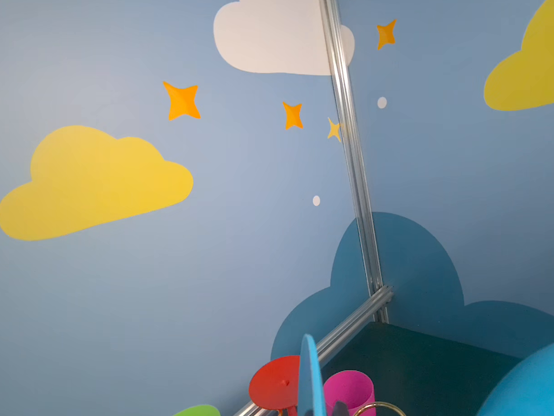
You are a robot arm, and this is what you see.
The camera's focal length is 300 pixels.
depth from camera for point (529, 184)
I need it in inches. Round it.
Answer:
roughly 22 inches
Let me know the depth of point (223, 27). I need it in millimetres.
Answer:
roughly 621 millimetres
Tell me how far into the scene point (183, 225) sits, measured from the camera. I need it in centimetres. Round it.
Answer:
roughly 56 centimetres
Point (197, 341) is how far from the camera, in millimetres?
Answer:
roughly 569 millimetres
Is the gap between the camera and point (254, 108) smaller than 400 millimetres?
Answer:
nope
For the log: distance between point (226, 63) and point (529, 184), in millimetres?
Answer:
roughly 630 millimetres
